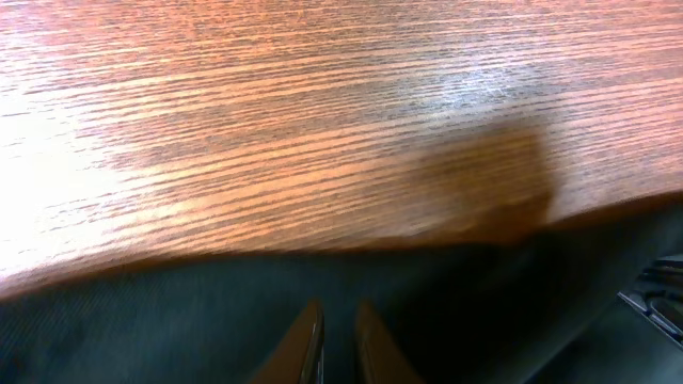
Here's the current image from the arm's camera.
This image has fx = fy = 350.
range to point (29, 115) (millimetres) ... 93
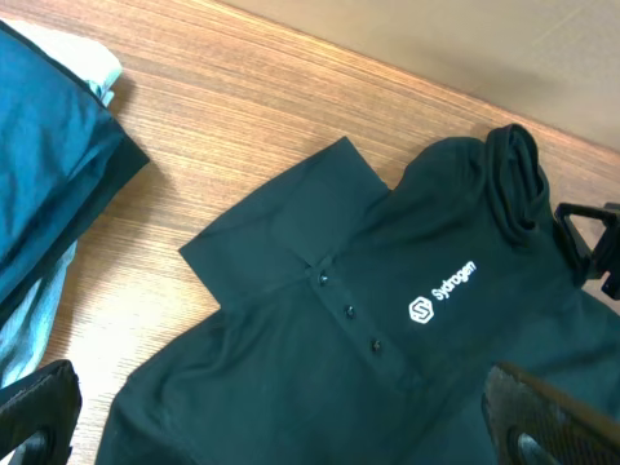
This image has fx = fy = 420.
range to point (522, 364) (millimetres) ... 415
